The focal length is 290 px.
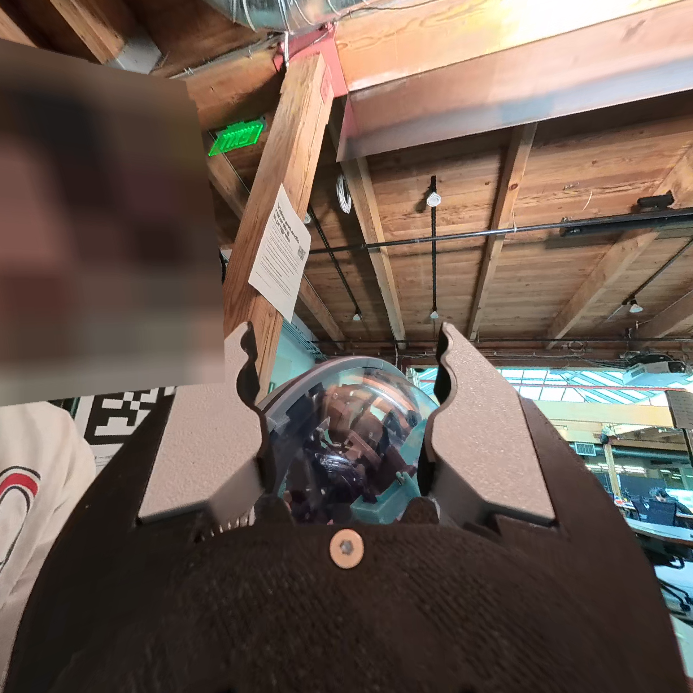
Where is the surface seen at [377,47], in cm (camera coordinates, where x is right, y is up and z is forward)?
(15.2, 147.0, 142.9)

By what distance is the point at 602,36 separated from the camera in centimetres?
127.6

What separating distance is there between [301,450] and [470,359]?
0.303 ft

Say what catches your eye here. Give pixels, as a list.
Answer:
- clear maze ball [348,431]

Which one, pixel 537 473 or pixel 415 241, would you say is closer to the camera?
pixel 537 473

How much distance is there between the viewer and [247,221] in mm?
1110

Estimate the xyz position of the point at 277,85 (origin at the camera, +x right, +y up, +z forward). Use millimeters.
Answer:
(-384, 1449, 1615)

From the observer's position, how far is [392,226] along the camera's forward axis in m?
3.214

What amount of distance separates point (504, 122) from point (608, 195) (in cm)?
222.1

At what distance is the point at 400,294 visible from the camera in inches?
175.44

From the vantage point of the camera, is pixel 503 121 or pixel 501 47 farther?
pixel 501 47

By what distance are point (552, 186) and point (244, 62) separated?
101.53 inches

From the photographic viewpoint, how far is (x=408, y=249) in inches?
139.41

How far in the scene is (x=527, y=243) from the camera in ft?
10.514

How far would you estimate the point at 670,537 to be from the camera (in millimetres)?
2119

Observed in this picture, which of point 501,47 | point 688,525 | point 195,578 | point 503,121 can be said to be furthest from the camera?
point 688,525

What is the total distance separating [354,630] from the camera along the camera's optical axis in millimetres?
41

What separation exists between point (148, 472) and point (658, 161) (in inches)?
144.59
